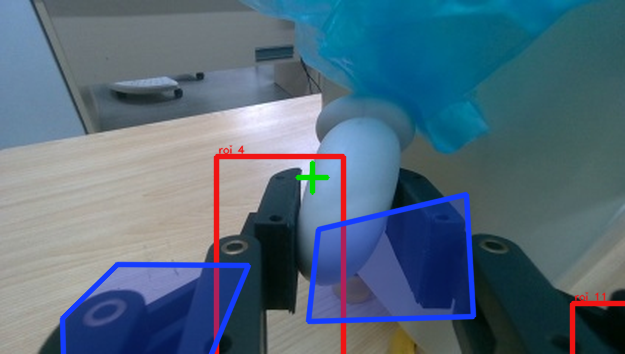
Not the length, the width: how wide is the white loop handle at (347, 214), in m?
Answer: 0.022
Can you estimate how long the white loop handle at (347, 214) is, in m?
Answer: 0.046
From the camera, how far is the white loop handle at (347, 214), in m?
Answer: 0.078
